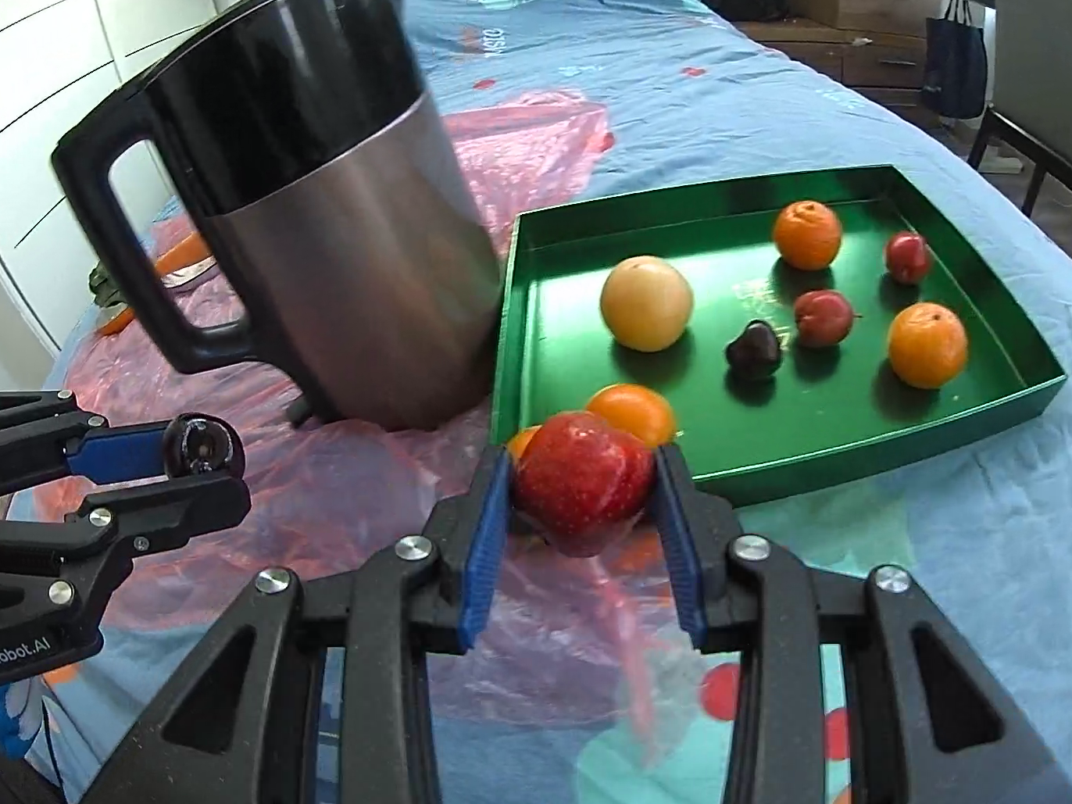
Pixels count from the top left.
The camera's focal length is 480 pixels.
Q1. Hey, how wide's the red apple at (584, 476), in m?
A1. About 0.030 m, judging by the image.

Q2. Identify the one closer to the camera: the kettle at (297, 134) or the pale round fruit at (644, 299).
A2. The kettle, by the look of it.

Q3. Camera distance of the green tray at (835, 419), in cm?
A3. The green tray at (835, 419) sits about 20.5 cm away.

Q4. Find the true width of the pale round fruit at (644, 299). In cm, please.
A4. Around 4.7 cm across.

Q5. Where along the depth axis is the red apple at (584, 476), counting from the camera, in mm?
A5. Close to 103 mm.

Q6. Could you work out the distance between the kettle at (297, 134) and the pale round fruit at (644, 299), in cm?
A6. I get 17.6 cm.

